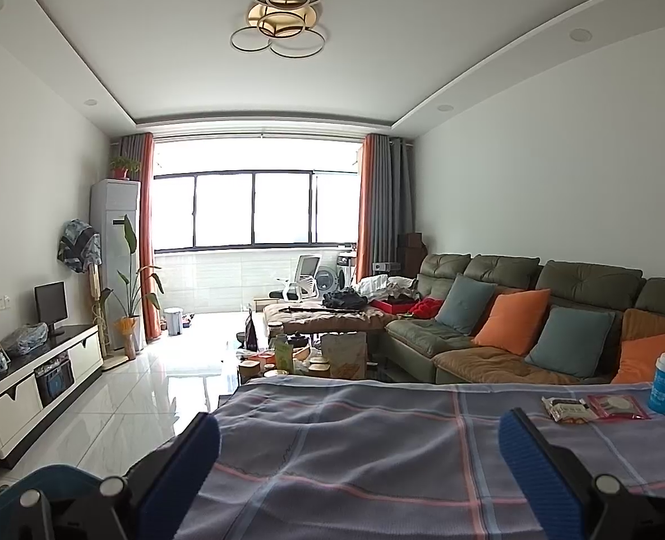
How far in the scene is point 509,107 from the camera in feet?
7.379

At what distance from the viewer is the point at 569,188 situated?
1.731 meters

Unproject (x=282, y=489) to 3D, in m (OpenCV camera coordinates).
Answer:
(-0.041, 0.161, 0.217)

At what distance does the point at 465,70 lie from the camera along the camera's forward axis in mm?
2221

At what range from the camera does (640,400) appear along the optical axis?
296mm

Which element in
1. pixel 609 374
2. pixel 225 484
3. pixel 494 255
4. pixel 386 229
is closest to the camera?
pixel 225 484

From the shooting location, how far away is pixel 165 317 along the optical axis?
11.823 ft

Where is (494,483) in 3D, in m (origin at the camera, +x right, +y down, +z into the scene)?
(0.129, 0.169, 0.216)

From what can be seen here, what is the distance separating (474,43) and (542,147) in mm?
853

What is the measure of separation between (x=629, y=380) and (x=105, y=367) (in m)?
3.343

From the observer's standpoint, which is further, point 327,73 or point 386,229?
point 386,229

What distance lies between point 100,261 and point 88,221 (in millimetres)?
587

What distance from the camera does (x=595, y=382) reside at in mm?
1038

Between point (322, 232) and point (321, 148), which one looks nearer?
point (321, 148)

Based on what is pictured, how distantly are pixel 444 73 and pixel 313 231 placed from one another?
2.821m

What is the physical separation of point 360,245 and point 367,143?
3.871ft

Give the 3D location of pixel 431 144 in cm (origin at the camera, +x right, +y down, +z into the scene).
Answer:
(104.2, -139.3, 348.8)

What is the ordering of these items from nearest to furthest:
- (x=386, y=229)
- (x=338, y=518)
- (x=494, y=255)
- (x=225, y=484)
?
1. (x=338, y=518)
2. (x=225, y=484)
3. (x=494, y=255)
4. (x=386, y=229)

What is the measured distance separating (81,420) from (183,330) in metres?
2.282

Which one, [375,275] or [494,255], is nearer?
[494,255]

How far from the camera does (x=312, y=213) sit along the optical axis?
4.690m

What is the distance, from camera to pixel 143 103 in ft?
8.520

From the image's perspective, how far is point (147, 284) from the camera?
3.189 m
